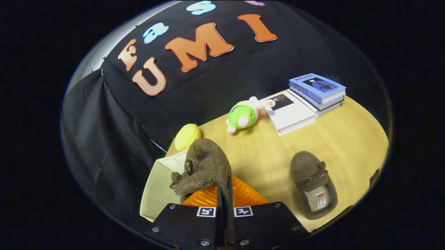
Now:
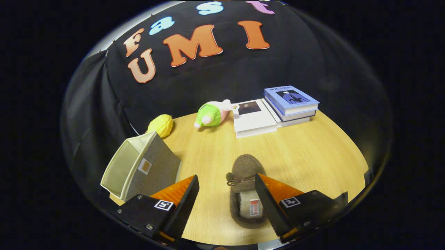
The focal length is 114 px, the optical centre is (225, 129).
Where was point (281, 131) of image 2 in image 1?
[319, 120]
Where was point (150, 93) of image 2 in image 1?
[165, 105]
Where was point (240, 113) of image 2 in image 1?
[273, 109]
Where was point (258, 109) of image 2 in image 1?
[290, 101]
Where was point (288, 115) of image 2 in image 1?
[324, 104]
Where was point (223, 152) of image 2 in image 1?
[271, 153]
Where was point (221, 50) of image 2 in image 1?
[232, 47]
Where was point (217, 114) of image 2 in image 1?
[252, 114]
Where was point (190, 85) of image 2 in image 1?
[208, 88]
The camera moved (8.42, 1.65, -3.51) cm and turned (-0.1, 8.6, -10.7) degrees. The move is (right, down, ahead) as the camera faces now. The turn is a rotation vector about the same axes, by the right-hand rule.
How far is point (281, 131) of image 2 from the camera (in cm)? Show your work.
In image 1: (319, 120)
Lens distortion: too large to triangulate
Estimated depth ≈ 39.3 cm
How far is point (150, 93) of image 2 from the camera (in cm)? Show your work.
In image 1: (165, 105)
Lens distortion: too large to triangulate
Estimated depth ≈ 72.5 cm
